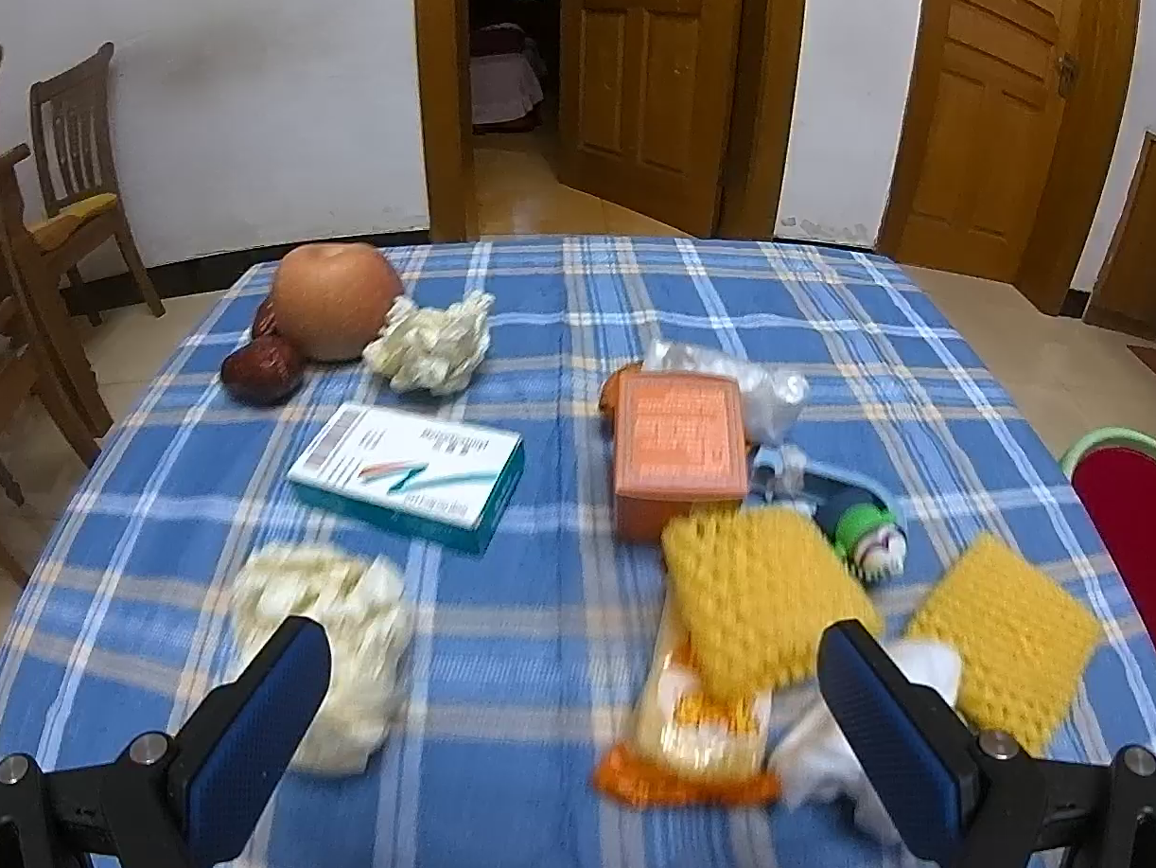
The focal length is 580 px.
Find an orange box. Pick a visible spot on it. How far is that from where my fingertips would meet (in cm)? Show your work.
Where the fingertips would meet: at (577, 607), depth ≈ 13.1 cm
Orange box: at (682, 458), depth ≈ 19.0 cm
Forward = object depth − fingertip depth = 19.0 − 13.1 = 5.9 cm
Right of the fingertips ≈ 3.4 cm
Down from the fingertips ≈ -3.4 cm
Distance = √(forward² + right² + down²) = √(5.9² + 3.4² + (-3.4)²) = 7.6 cm
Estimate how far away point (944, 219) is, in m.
1.673
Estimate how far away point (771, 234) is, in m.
1.551
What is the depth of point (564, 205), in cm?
204.4
